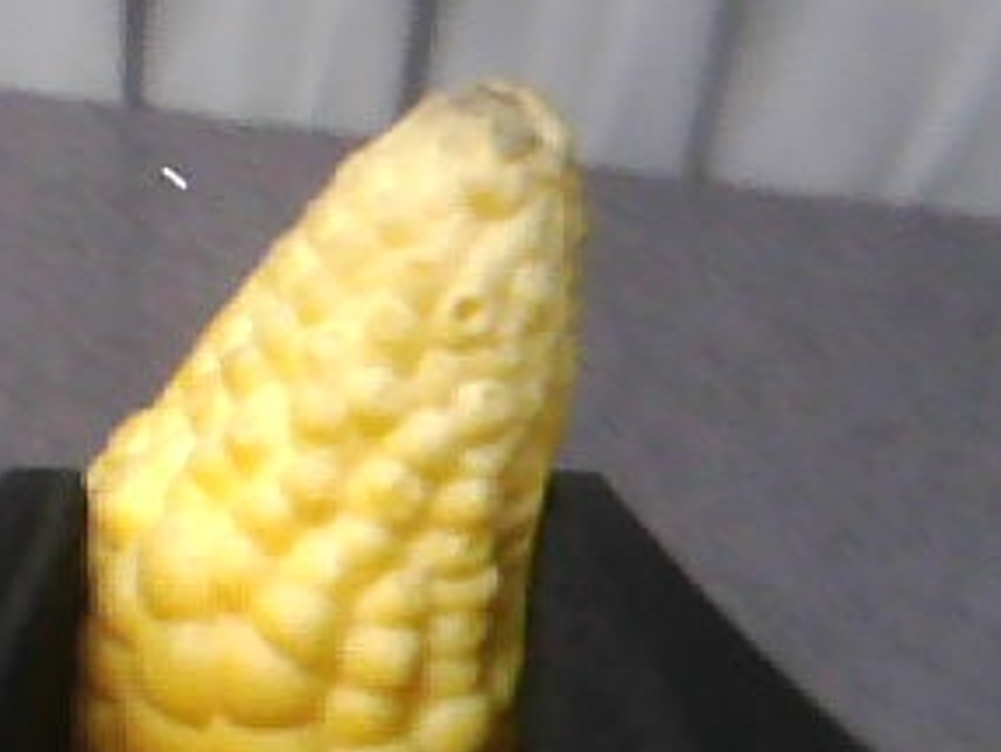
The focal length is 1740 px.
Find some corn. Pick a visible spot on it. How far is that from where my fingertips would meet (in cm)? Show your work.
Where the fingertips would meet: pixel (309, 608), depth: about 12.0 cm
Corn: pixel (313, 519), depth: about 9.6 cm
Forward = object depth - fingertip depth = 9.6 - 12.0 = -2.4 cm
Right of the fingertips: about 0.0 cm
Down from the fingertips: about -1.1 cm
Total distance = sqrt(forward^2 + right^2 + down^2) = sqrt((-2.4)^2 + 0.0^2 + (-1.1)^2) = 2.6 cm
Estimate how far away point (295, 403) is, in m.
0.104
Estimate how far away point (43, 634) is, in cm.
9.6
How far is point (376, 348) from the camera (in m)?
0.103
